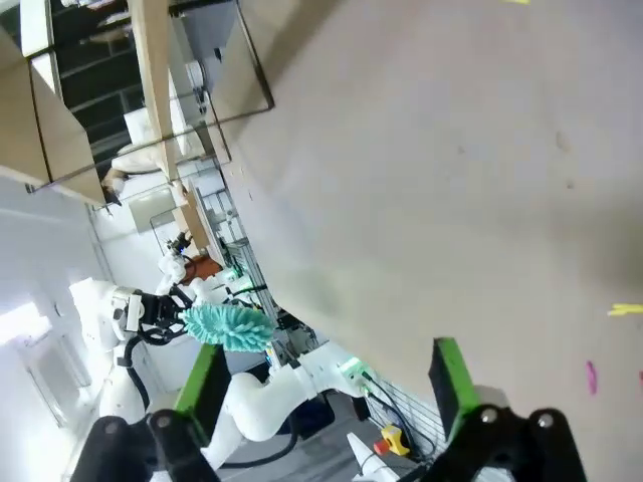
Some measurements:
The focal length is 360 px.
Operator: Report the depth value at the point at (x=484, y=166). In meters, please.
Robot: It's about 0.211 meters away.
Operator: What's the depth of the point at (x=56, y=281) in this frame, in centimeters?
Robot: It's about 324.2 centimeters away.
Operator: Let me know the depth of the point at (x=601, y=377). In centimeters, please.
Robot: Depth: 17.3 centimeters.
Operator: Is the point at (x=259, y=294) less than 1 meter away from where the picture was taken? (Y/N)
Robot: N
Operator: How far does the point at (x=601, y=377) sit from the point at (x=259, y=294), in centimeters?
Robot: approx 229.3 centimeters
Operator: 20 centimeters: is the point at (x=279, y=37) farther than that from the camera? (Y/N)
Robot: Y
